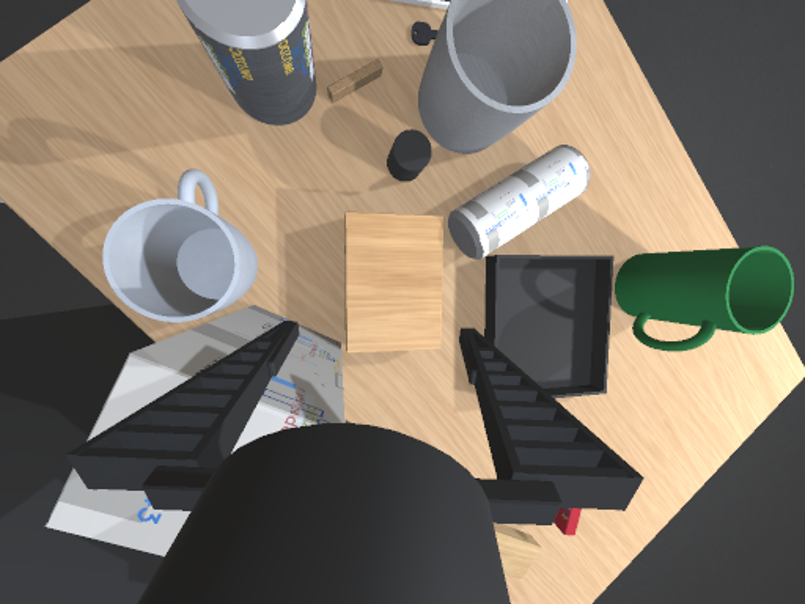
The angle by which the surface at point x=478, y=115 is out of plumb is 1°.
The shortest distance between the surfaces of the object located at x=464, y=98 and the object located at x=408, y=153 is 0.7 inches.
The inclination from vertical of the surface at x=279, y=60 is 0°.
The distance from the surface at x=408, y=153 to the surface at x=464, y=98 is 2.5 inches.
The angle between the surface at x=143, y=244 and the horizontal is 87°.
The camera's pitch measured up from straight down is 12°.
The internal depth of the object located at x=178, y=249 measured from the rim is 3.0 inches.
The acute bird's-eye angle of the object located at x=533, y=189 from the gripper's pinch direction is 34°.
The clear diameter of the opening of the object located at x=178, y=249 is 2.9 inches.
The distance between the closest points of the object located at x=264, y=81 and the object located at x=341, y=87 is 0.4 inches.
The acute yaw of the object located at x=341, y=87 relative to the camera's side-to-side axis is 32°.
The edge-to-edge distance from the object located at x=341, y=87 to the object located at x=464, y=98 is 1.4 inches.
